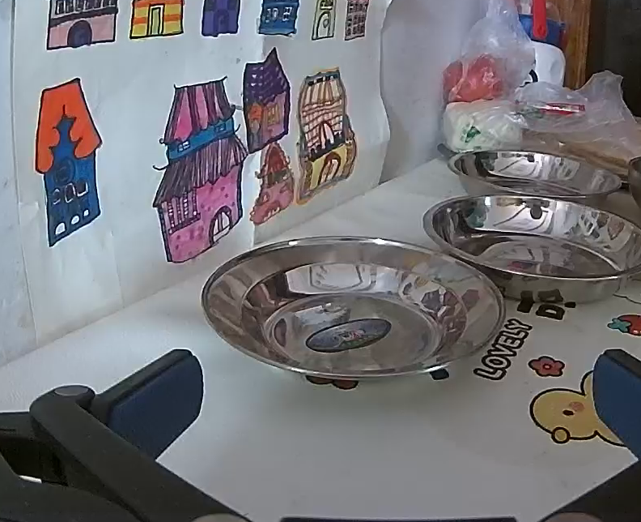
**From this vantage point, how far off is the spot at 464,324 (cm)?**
32.1 cm

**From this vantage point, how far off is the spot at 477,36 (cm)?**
69.9 cm

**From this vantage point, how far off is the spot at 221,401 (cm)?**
28.1 cm

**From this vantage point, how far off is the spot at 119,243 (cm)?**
34.6 cm

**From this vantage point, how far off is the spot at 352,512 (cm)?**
21.9 cm

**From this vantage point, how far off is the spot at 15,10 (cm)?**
24.6 cm

